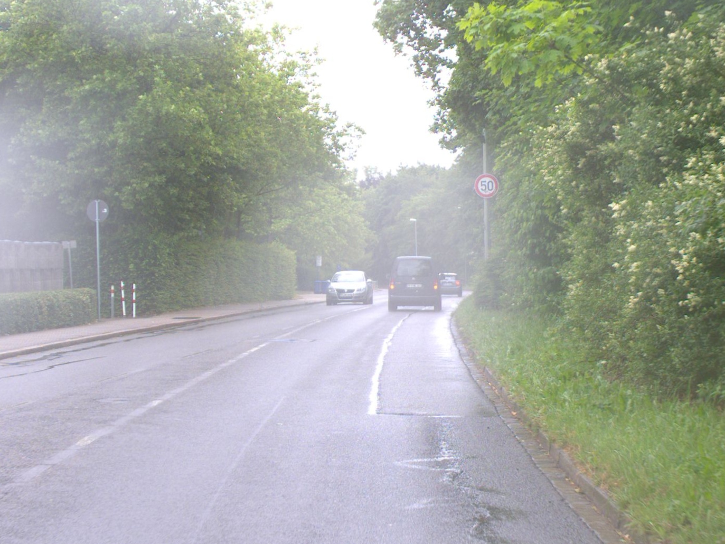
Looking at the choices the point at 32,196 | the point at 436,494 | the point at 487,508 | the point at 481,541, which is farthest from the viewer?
the point at 32,196

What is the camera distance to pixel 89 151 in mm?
53601

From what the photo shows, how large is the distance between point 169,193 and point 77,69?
214 inches

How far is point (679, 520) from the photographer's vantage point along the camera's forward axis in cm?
917

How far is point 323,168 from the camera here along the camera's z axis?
77.8 metres

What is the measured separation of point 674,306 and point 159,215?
43.8m

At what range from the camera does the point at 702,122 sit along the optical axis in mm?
15853

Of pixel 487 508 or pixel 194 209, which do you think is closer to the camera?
pixel 487 508

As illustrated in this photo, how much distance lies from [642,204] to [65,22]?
142 feet

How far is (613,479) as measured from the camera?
11263 mm

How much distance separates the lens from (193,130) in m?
54.3

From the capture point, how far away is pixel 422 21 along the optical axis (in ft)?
107

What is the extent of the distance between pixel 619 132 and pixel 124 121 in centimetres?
3795

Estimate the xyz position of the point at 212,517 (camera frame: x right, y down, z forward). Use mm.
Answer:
(-875, 1414, 10500)

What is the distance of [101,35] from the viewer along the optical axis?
55610 millimetres

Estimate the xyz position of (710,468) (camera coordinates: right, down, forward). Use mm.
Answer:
(1892, 1063, 9839)

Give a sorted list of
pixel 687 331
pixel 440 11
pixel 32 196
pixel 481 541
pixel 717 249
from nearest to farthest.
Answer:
pixel 481 541 → pixel 717 249 → pixel 687 331 → pixel 440 11 → pixel 32 196

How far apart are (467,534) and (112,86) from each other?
147 ft

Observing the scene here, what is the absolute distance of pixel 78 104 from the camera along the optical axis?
5553 cm

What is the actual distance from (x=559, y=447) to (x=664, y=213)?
6.71 ft

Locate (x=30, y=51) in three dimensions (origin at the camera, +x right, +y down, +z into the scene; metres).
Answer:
(-9.98, -6.59, 54.46)

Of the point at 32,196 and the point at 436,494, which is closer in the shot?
the point at 436,494

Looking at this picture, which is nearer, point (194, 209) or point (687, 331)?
point (687, 331)
